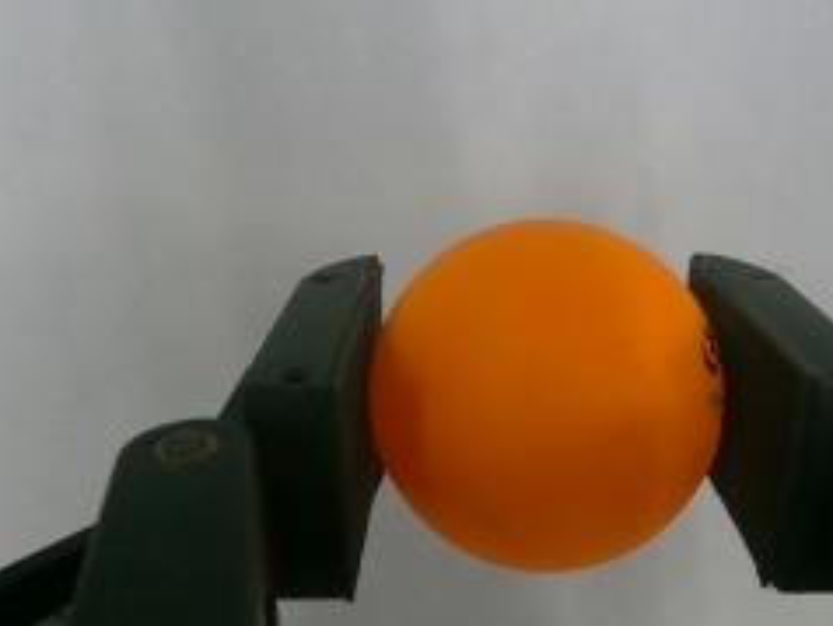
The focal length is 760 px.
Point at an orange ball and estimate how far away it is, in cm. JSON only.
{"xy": [547, 389], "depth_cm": 8.6}
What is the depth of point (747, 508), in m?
0.088
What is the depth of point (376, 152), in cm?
14.2
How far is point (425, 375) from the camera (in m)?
0.089
